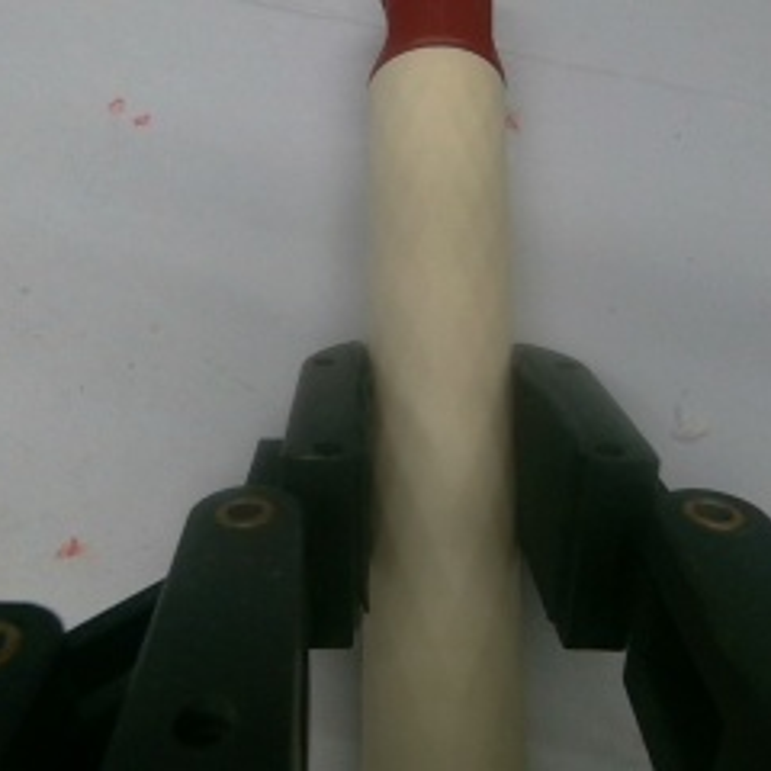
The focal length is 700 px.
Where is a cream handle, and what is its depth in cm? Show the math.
Position in the image: (438, 371)
Endpoints: (377, 385), (509, 385)
Size in pixels = 509 - 377 = 132 px
Actual size ≈ 1.7 cm
Distance = focal length · actual size / size in pixels = 700 · 1.7 / 132 = 9.0 cm
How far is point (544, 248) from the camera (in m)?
0.129
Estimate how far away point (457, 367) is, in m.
0.091
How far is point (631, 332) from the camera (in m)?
0.124
